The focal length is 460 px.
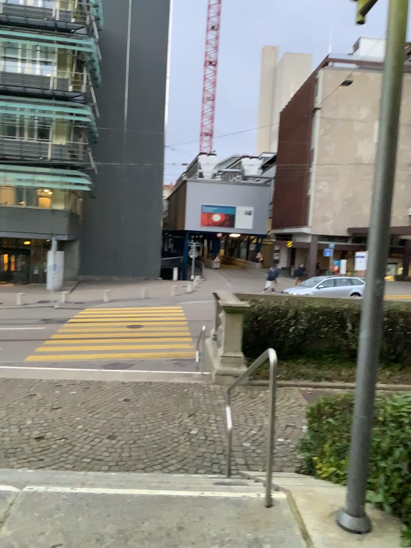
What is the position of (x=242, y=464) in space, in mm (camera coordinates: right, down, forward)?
(386, 2038, 4723)

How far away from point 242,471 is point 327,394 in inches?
46.2

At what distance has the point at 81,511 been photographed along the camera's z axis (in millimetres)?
2658

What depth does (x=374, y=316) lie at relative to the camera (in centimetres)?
259

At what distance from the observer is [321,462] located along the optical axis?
12.6 feet

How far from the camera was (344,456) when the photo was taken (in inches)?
149

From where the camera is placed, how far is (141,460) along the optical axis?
4348mm

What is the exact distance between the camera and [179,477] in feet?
10.5

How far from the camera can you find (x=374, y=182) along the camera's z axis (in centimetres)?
255

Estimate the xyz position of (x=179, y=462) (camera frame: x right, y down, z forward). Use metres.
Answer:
(-0.25, 1.92, 4.50)

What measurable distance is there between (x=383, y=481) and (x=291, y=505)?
2.15ft

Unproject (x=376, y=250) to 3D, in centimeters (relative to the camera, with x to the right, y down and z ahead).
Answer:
(97, -10, 256)

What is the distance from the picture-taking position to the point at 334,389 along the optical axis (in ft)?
14.8

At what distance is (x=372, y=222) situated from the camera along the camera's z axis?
101 inches
